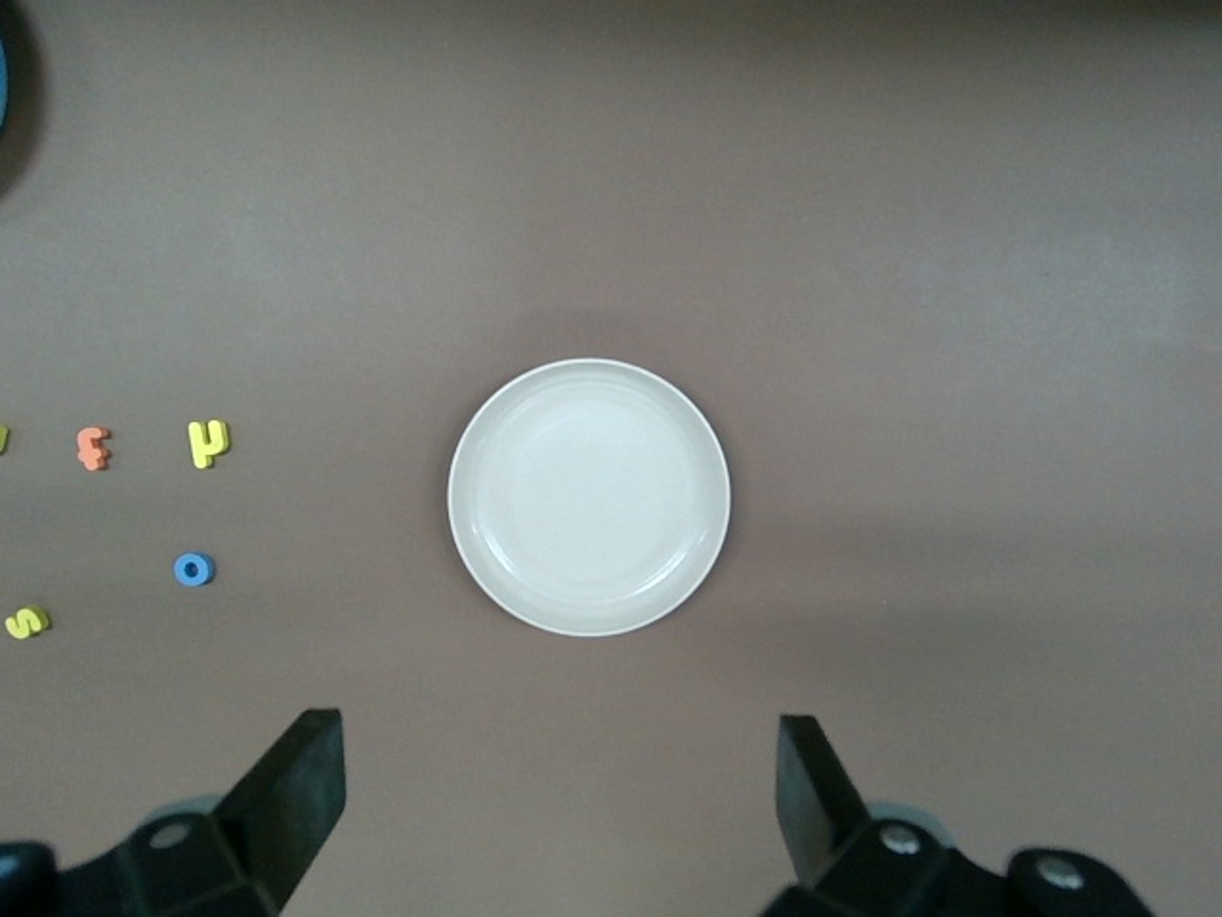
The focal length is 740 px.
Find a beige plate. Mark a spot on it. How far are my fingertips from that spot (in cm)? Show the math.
Where the fingertips would meet: at (567, 730), depth ≈ 16.4 cm
Beige plate: at (589, 497), depth ≈ 53.8 cm
Ahead = object depth − fingertip depth = 53.8 − 16.4 = 37.4 cm
Right of the fingertips ≈ -0.9 cm
Down from the fingertips ≈ -3.4 cm
Distance = √(ahead² + right² + down²) = √(37.4² + (-0.9)² + (-3.4)²) = 37.6 cm
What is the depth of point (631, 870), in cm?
58.0
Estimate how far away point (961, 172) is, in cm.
51.7
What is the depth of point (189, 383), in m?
0.531
